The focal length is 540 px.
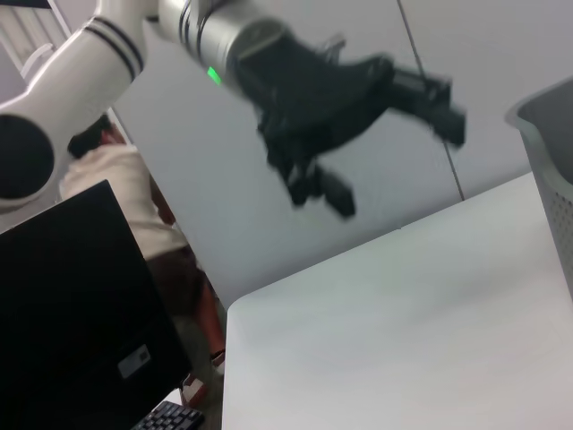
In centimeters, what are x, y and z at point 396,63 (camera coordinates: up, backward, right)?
(20.1, -70.6, 13.5)

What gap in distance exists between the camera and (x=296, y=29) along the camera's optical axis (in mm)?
680

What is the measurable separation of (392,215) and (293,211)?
0.476 ft

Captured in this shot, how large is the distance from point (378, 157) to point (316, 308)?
0.757 feet

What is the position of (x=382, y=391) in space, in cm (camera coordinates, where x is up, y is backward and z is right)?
(-15.7, -49.4, 8.2)

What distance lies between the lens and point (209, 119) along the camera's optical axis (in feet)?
2.357

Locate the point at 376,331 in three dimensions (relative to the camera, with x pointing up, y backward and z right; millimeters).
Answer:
(-120, -579, 90)

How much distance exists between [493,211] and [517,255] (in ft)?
0.397

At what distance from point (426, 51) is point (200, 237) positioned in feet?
1.307

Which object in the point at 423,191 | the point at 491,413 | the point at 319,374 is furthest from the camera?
the point at 423,191

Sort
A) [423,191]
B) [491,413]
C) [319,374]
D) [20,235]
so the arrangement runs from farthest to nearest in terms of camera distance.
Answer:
[423,191] > [20,235] > [319,374] > [491,413]

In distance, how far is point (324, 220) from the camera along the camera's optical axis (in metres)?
0.784

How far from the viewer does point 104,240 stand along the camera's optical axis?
74.1cm

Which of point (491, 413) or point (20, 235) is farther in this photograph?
point (20, 235)

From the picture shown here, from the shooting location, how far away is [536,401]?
1.359ft

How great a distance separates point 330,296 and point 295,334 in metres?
0.073

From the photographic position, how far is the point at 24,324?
0.683 m

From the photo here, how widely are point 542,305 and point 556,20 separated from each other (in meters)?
0.400

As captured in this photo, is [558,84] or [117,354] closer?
[558,84]

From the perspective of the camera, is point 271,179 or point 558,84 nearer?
point 558,84

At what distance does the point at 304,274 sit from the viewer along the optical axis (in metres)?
0.771

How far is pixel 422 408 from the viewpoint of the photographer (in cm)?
45.7

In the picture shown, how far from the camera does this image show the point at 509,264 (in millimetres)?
584
